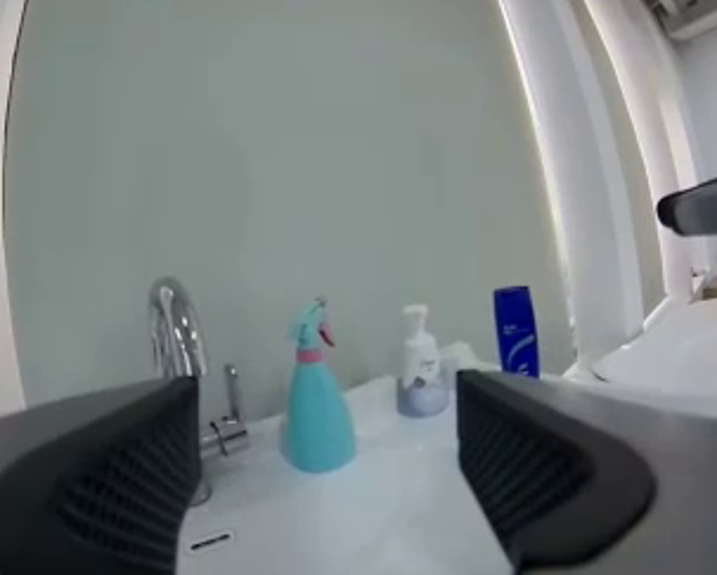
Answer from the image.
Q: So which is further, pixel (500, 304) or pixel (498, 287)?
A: pixel (498, 287)
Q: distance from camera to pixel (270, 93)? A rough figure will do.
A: about 0.62 metres
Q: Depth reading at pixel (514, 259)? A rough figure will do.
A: about 1.01 metres
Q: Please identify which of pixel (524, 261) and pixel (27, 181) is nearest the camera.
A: pixel (27, 181)
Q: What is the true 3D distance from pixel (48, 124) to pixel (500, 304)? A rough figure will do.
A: about 0.76 metres
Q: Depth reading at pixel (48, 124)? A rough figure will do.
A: about 0.42 metres
